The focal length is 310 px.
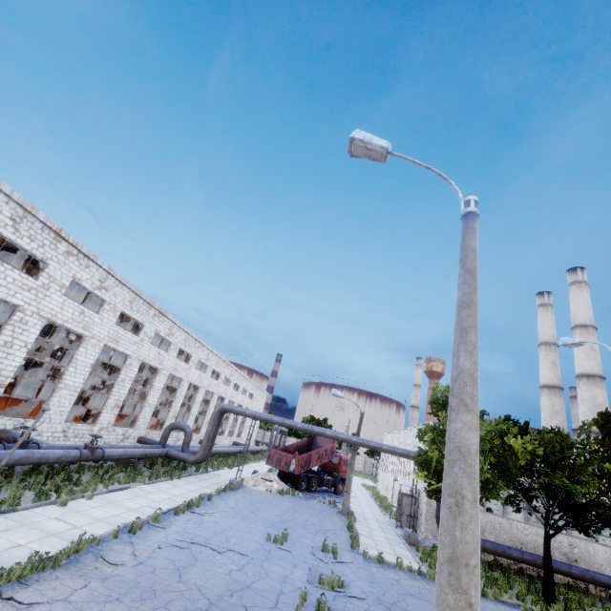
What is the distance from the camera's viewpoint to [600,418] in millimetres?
18016

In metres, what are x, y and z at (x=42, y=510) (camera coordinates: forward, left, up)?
(10.73, 9.23, -7.19)

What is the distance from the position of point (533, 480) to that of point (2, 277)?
2755cm

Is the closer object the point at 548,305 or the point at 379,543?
the point at 379,543

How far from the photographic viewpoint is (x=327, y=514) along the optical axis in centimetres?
2166

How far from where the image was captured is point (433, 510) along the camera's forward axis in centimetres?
2161

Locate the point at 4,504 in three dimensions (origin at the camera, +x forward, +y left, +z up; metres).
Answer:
(10.37, 10.22, -6.75)

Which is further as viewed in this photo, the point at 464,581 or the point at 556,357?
the point at 556,357

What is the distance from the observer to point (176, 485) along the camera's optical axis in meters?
18.7

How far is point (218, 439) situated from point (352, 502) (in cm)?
2244

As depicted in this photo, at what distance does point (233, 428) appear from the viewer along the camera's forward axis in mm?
51062

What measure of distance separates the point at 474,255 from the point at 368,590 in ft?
42.2

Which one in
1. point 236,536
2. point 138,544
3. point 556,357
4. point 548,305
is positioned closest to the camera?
point 138,544

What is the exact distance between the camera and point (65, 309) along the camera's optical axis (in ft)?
57.7

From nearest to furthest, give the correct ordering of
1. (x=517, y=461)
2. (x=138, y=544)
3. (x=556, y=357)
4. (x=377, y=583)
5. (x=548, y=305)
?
(x=138, y=544), (x=377, y=583), (x=517, y=461), (x=556, y=357), (x=548, y=305)

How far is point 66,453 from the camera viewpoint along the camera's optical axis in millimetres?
14172

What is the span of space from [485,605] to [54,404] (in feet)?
78.0

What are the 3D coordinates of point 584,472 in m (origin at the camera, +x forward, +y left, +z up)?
(15.20, -13.90, -8.29)

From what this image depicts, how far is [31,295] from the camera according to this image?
1562 centimetres

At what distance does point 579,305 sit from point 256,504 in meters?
44.0

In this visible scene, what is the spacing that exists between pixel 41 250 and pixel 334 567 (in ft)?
66.6

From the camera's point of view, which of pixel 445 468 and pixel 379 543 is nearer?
pixel 445 468

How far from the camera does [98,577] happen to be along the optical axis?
7.84 metres
